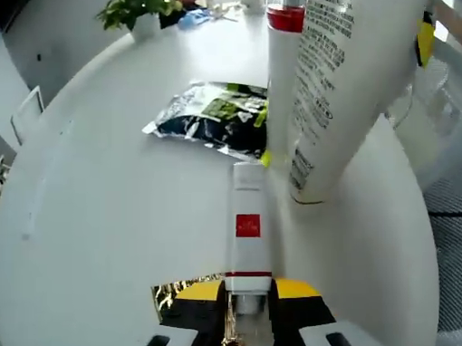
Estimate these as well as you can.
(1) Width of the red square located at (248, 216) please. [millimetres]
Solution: 16 millimetres wide.
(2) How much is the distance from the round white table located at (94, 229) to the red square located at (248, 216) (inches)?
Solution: About 7 inches apart.
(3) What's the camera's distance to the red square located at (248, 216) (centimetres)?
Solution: 12 centimetres or so.
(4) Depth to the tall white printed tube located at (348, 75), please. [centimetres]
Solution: 4 centimetres, roughly.
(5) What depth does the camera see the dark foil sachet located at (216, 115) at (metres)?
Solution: I'd say 0.20 metres.
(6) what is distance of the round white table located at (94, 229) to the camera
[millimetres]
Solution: Somewhere near 160 millimetres.
